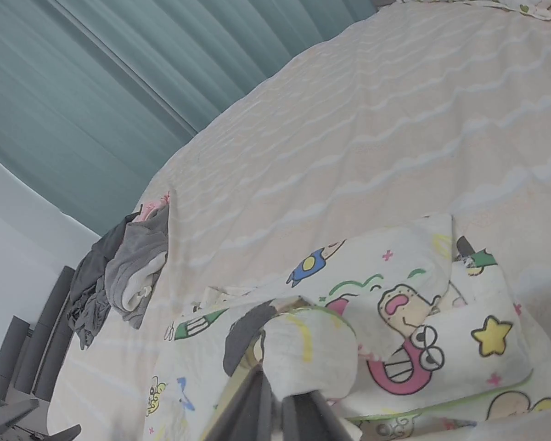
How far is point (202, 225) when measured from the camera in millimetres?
451

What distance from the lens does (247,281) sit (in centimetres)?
26.9

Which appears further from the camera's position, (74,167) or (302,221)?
(74,167)

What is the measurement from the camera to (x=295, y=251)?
0.253 m

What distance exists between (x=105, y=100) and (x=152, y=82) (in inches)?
14.53

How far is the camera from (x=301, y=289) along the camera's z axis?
6.80 inches

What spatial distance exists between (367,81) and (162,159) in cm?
157.2

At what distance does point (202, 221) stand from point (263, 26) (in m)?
1.221

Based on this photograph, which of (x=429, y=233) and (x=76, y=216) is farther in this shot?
(x=76, y=216)

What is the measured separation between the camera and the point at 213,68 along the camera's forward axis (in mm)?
1232

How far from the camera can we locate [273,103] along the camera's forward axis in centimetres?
68.4

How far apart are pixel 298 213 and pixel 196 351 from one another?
18.8cm

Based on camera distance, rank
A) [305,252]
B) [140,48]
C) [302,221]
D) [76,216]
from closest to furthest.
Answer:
[305,252], [302,221], [140,48], [76,216]

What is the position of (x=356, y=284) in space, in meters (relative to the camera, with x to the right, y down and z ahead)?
(0.052, 0.040, 0.143)

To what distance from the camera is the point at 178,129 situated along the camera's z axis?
146.3cm

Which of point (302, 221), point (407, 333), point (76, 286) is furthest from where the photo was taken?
point (76, 286)

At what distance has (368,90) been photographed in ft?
1.219

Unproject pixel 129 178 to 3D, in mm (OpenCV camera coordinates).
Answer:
(-1158, -353, 1701)

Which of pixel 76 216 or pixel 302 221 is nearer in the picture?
pixel 302 221

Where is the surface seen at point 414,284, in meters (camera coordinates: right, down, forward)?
(0.082, 0.036, 0.124)

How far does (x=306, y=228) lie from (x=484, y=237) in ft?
0.561

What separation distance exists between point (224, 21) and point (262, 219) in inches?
51.78

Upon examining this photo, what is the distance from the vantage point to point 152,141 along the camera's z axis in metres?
1.508
